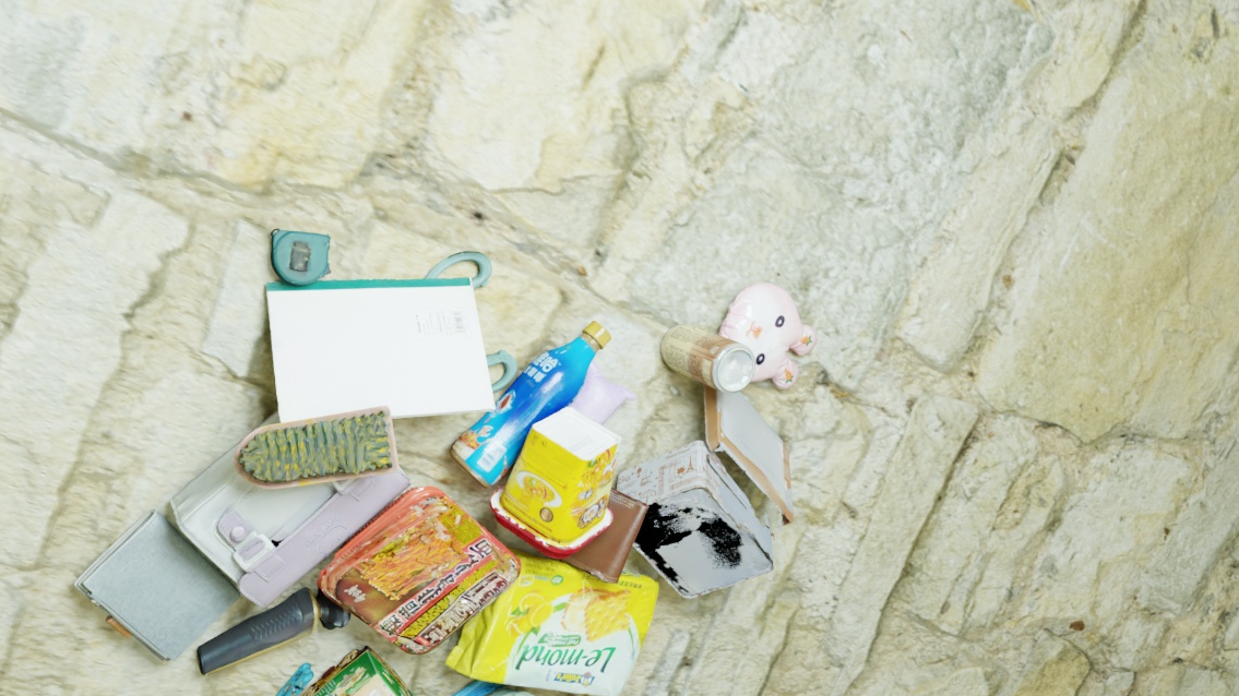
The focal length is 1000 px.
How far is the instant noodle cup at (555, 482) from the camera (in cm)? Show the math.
Edges: (603, 425), (534, 547)
Actual size ≈ 15.0 cm
Apparent size = √((603 − 534)² + (547 − 425)²) = 140 px
Distance from the camera = focal length × actual size / apparent size = 1000 × 15.0 / 140 = 107.1 cm
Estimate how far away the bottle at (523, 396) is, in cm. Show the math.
Edges: (604, 327), (466, 471)
Actual size ≈ 22.0 cm
Apparent size = √((604 − 466)² + (471 − 327)²) = 199 px
Distance from the camera = focal length × actual size / apparent size = 1000 × 22.0 / 199 = 110.6 cm
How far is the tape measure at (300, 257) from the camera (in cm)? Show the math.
Edges: (271, 257), (328, 257)
Actual size ≈ 5.6 cm
Apparent size = 328 − 271 = 57 px
Distance from the camera = focal length × actual size / apparent size = 1000 × 5.6 / 57 = 98.2 cm
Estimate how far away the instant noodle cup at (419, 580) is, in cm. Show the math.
Edges: (362, 622), (475, 520)
Actual size ≈ 16.2 cm
Apparent size = √((475 − 362)² + (622 − 520)²) = 152 px
Distance from the camera = focal length × actual size / apparent size = 1000 × 16.2 / 152 = 106.6 cm
